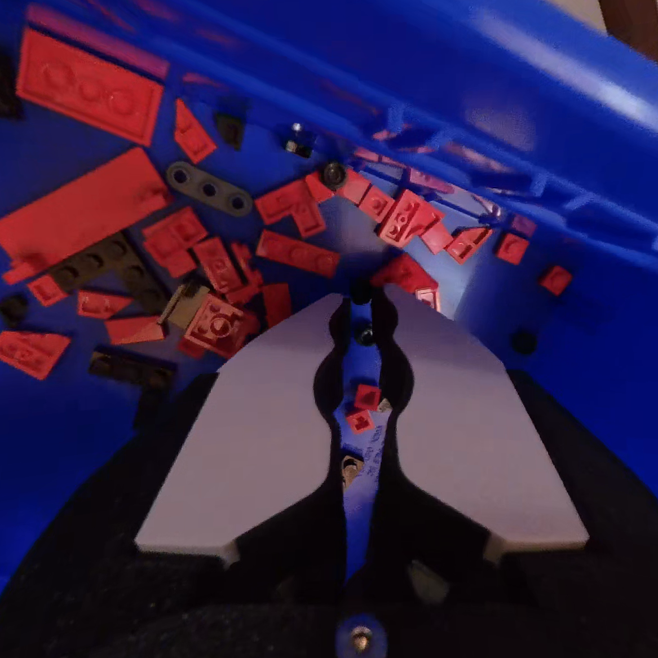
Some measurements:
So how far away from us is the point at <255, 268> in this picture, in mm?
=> I'd estimate 140 mm.
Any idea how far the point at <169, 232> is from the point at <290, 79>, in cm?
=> I'd say 7.5 cm.
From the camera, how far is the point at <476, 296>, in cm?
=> Around 14.9 cm.
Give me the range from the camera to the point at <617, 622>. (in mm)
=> That's 52 mm.
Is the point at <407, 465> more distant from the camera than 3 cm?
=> Yes
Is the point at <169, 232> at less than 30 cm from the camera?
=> Yes
